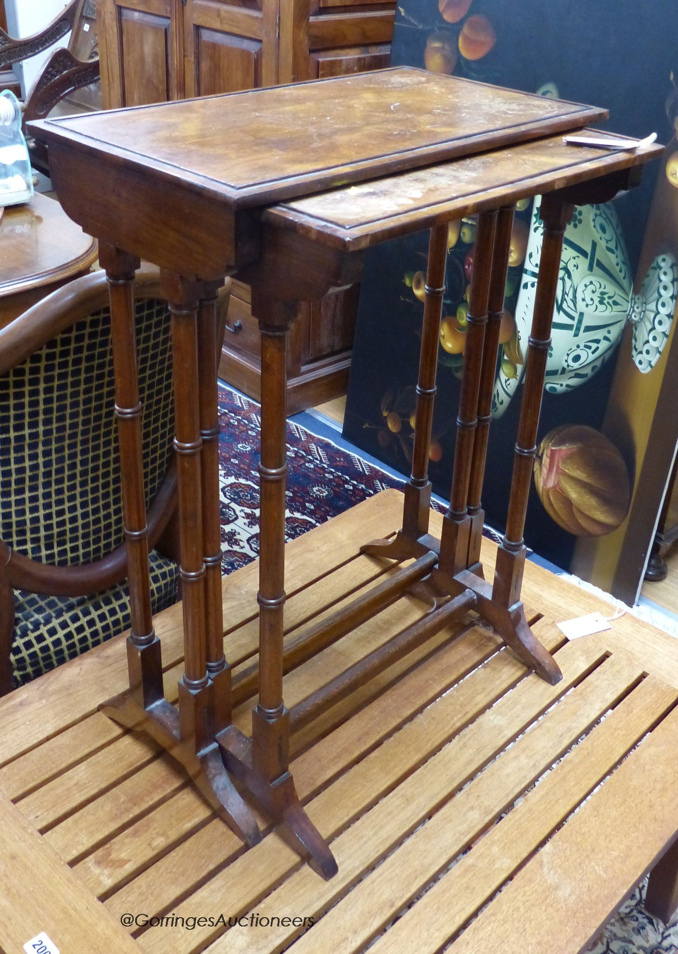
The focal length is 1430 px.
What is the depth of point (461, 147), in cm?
123.1
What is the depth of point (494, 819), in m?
1.363
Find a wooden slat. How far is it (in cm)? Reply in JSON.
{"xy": [305, 764], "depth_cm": 139.9}
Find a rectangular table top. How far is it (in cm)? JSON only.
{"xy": [316, 133], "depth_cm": 124.6}
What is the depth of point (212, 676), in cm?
135.4
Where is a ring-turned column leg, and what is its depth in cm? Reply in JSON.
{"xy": [269, 598], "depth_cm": 125.3}
